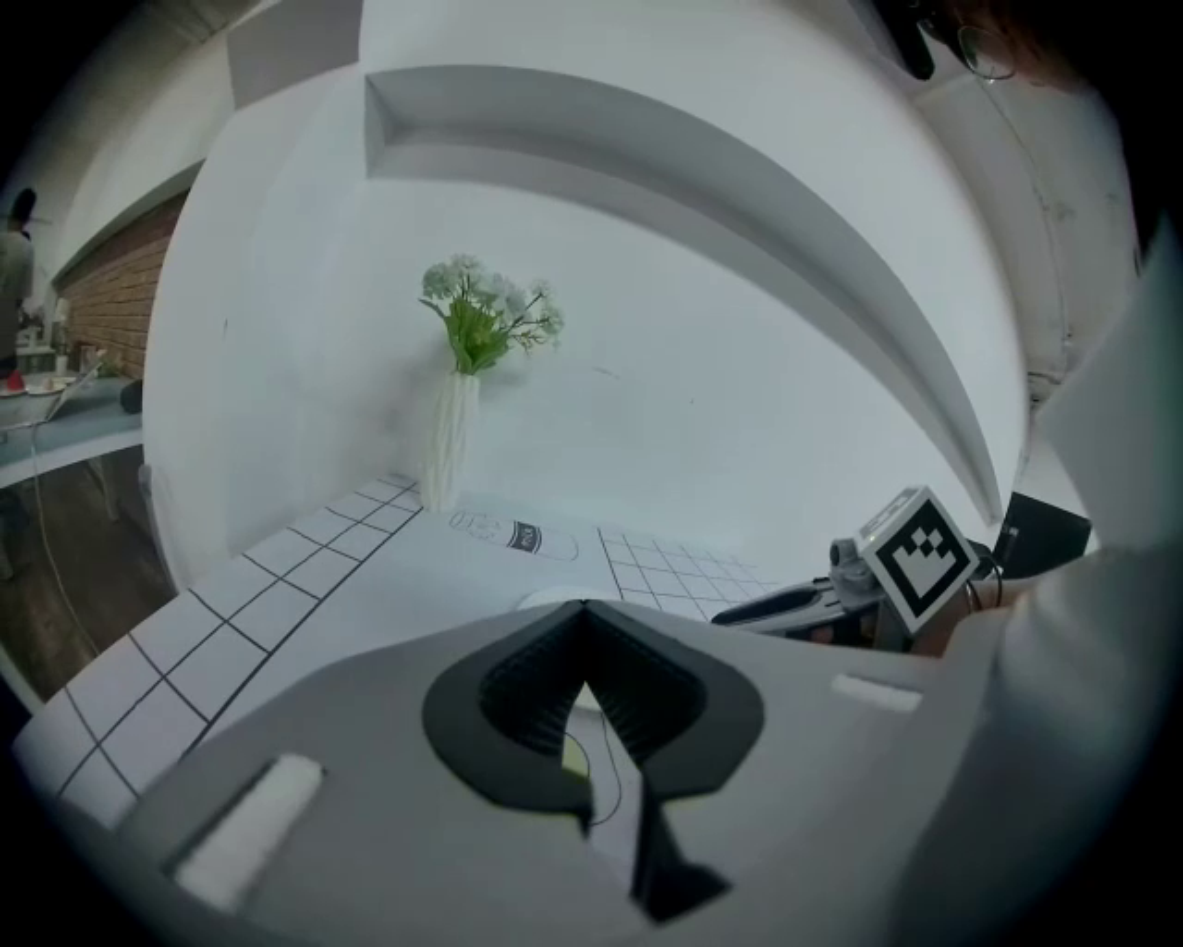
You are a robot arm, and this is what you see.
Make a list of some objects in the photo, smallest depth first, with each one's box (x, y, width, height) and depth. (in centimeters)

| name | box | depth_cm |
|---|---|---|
| white flower bouquet | [420, 255, 144, 120] | 29.9 |
| white vase | [421, 372, 60, 140] | 36.3 |

